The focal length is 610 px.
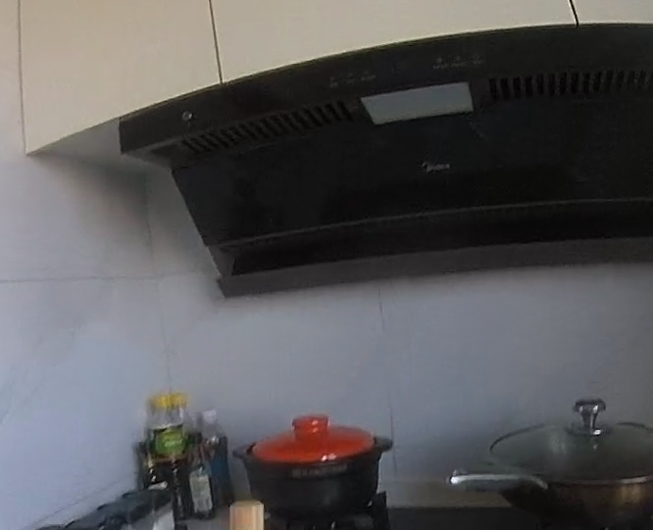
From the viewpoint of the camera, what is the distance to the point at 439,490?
1079 millimetres

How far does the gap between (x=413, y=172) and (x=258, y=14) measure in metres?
0.347

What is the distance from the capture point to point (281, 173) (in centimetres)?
101.4

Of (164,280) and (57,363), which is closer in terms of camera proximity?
(57,363)

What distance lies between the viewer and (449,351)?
3.649ft

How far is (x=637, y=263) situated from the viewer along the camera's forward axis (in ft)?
3.337

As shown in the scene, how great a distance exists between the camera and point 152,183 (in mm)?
1312

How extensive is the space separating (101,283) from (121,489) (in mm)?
399

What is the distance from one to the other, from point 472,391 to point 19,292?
2.688ft

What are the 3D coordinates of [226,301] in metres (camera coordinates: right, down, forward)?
(-0.206, 0.074, 1.245)

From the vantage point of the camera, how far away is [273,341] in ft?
3.976

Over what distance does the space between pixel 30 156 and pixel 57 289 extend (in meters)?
0.247

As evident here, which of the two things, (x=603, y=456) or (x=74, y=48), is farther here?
(x=74, y=48)

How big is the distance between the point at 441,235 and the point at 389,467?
46.2cm

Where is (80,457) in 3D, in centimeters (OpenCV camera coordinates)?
(-42.7, 32.4, 94.6)

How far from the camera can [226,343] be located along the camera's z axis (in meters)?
1.238

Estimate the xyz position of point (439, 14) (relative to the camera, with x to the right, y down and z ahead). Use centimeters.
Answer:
(15.6, -34.4, 75.5)

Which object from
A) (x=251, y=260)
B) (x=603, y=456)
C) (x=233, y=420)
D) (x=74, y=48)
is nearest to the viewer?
(x=603, y=456)

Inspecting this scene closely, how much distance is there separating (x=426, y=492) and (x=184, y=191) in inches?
28.23

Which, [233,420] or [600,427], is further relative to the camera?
[233,420]

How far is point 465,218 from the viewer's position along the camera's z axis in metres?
1.001

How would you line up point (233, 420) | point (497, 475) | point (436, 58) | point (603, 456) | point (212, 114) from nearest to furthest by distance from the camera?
point (497, 475) → point (603, 456) → point (436, 58) → point (212, 114) → point (233, 420)

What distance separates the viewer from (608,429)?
78.5cm
